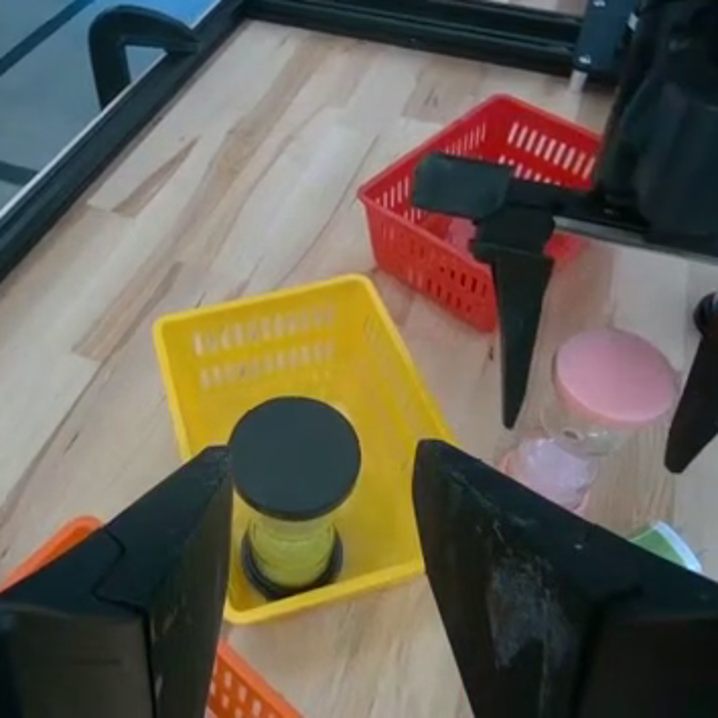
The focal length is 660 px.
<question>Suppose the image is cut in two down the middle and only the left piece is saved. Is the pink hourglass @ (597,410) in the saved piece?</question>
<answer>No.</answer>
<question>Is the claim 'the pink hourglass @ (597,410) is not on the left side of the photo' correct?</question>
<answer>Yes.</answer>
